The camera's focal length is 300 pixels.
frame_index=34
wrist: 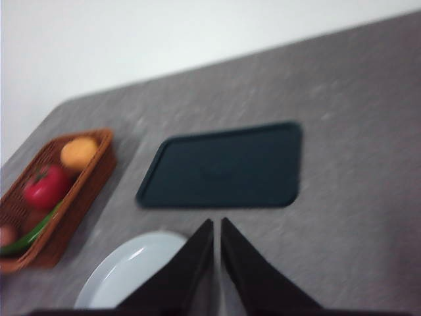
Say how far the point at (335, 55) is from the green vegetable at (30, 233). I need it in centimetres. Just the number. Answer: 62.1
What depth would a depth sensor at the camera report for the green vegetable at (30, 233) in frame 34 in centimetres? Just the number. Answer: 49.1
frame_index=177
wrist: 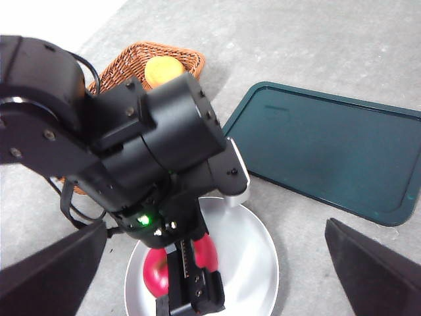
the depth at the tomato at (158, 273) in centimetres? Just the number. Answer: 30.3
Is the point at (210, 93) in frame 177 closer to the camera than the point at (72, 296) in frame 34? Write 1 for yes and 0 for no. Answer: 0
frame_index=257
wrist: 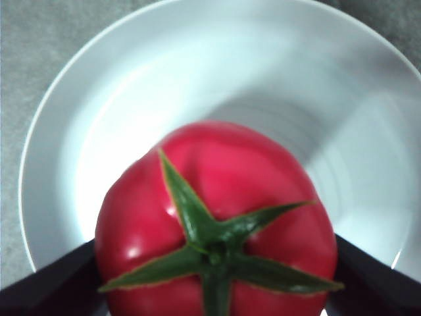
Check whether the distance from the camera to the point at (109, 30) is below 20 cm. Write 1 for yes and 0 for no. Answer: 1
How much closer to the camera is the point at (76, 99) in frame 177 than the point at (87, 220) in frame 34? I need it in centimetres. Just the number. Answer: 35.2
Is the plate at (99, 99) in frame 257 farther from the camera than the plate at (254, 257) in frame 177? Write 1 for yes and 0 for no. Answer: 0
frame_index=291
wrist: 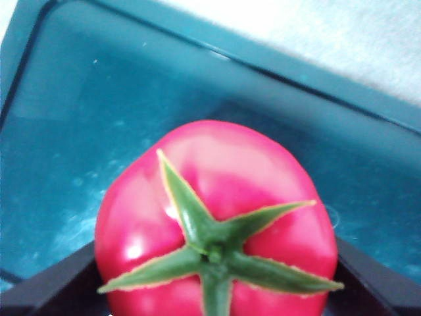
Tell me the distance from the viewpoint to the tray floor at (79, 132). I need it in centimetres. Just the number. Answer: 13.7
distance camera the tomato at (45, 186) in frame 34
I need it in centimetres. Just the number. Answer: 49.9
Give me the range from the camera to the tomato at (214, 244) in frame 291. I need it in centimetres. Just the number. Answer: 6.8
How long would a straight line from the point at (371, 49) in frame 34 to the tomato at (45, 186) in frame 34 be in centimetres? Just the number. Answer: 61.1
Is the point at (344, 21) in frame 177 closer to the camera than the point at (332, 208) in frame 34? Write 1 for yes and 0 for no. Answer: 0
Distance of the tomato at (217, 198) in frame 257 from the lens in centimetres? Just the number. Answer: 7.0
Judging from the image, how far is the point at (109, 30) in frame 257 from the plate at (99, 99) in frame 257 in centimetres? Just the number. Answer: 2.9
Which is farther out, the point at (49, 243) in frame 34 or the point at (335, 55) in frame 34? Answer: point at (335, 55) in frame 34
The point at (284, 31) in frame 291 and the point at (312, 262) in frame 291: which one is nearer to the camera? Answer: point at (312, 262) in frame 291
